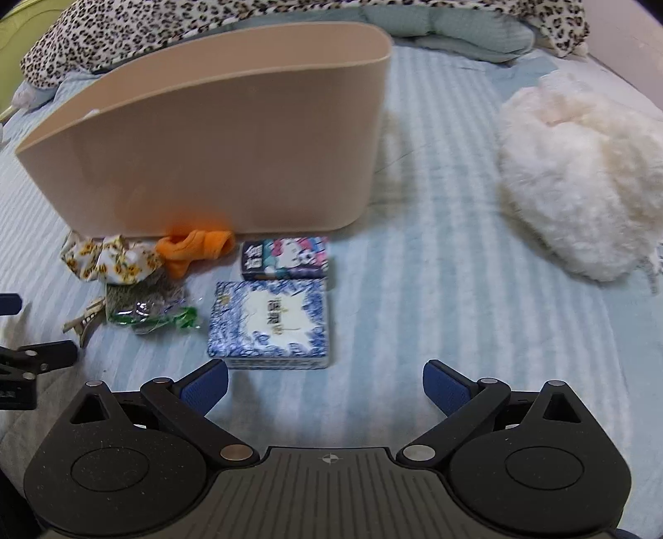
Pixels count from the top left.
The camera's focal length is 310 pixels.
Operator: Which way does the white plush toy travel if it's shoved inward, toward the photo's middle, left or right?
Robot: left
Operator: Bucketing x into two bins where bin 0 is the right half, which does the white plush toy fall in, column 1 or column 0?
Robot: column 0
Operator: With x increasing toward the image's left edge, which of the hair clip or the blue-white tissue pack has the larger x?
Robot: the hair clip
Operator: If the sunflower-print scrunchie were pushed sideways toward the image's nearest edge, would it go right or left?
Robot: left
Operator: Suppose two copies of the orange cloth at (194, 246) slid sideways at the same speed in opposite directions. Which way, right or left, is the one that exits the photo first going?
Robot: left
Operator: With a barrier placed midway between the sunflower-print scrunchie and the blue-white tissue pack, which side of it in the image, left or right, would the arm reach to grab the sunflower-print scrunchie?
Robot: left
